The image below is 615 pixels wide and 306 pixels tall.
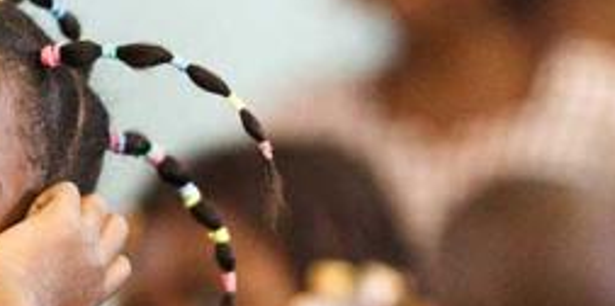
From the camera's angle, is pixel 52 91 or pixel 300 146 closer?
pixel 52 91

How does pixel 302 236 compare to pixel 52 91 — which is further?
pixel 302 236

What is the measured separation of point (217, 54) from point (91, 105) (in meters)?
4.81

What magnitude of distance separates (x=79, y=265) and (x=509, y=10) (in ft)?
17.5

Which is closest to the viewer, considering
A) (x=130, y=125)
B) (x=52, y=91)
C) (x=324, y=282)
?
(x=52, y=91)

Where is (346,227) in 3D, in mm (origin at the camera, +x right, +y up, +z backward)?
(54, -103, -5733)

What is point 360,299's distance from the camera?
5.59m

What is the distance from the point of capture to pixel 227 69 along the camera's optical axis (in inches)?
328

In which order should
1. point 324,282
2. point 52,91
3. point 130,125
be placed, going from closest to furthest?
1. point 52,91
2. point 324,282
3. point 130,125

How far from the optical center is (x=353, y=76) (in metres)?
8.46

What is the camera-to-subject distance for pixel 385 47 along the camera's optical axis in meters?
8.51

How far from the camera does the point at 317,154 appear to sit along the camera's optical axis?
19.4ft

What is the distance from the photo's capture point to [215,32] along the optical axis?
8311 millimetres

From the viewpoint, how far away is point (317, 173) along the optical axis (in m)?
5.80

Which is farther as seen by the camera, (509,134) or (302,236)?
(509,134)

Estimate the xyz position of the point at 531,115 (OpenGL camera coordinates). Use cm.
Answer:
(45, 8, -832)

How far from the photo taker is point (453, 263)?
6.38 metres

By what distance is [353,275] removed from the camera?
5620 mm

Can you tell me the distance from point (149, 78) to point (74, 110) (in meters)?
4.50

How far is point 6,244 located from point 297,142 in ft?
9.64

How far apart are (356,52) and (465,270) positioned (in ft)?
7.35

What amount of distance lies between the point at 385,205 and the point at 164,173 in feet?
7.82

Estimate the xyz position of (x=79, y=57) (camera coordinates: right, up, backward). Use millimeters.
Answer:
(-187, 79, -3364)
